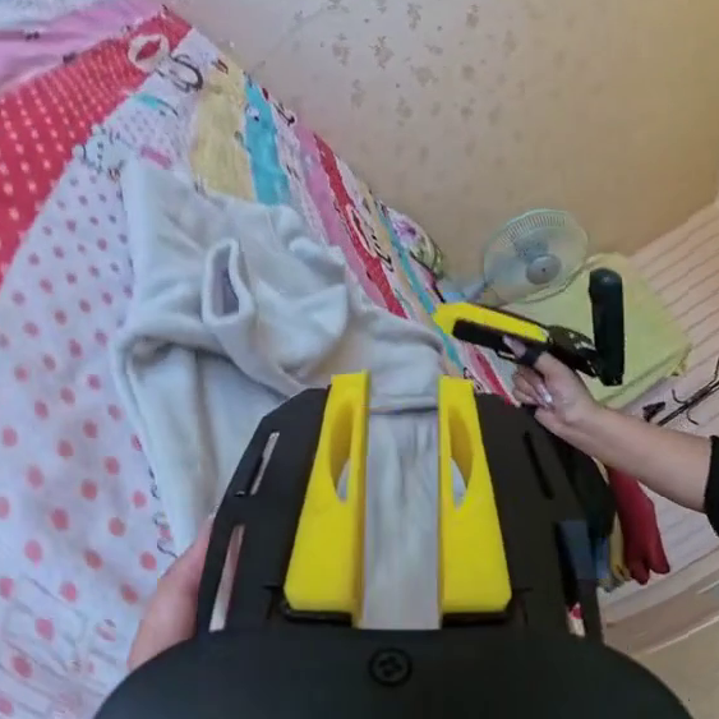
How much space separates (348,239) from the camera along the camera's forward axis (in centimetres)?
87.9

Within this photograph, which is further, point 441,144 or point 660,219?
point 660,219

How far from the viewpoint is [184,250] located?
0.276 m

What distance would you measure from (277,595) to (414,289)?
1132 mm

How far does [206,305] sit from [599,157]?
2.246 m

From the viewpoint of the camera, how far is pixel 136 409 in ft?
0.633

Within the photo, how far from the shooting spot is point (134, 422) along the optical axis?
19.0 centimetres

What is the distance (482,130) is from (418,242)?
606 millimetres

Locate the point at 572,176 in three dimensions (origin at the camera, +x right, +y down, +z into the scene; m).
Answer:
(1.159, -1.059, 1.667)

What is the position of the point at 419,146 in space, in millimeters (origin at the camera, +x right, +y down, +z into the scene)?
(231, -911, 1383)

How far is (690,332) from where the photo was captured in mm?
2032

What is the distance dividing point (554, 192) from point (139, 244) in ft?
6.996

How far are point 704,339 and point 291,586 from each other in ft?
10.691

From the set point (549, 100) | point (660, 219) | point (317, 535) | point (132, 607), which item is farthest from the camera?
point (660, 219)

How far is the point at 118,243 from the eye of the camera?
252 millimetres

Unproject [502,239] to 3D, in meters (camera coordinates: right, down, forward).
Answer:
(0.569, -0.498, 1.353)

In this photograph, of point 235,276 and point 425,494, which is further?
point 425,494

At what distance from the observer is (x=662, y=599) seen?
164.3 centimetres

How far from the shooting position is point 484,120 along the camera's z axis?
133.1 centimetres

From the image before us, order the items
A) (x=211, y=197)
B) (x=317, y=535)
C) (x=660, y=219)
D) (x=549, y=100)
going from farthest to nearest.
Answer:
1. (x=660, y=219)
2. (x=549, y=100)
3. (x=211, y=197)
4. (x=317, y=535)

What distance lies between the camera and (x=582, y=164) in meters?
1.602

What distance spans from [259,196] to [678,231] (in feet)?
11.352

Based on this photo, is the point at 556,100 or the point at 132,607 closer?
the point at 132,607
